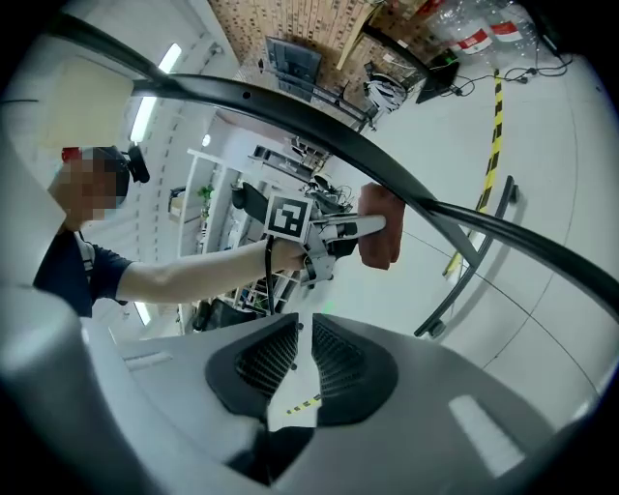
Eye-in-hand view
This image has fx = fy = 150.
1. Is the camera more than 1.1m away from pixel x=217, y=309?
yes
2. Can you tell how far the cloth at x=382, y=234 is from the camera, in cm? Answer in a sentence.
Along the camera's viewing axis, the cloth at x=382, y=234 is 23.0cm out.
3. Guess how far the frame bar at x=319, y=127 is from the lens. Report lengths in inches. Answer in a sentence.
Looking through the camera, the frame bar at x=319, y=127 is about 5.3in away.
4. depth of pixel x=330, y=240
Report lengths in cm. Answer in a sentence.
The depth of pixel x=330, y=240 is 23.0cm.
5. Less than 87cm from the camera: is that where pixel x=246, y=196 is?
no
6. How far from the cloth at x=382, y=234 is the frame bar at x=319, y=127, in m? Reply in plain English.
Straight-line distance, the frame bar at x=319, y=127 to the cloth at x=382, y=234: 0.186m.
